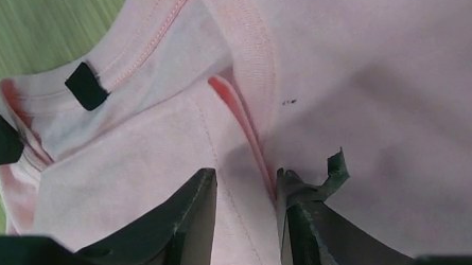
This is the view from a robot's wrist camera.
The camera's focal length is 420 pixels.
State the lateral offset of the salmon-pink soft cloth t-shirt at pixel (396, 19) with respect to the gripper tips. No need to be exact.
Right by 0.05 m.

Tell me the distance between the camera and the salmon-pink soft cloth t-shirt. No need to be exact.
Roughly 0.12 m.

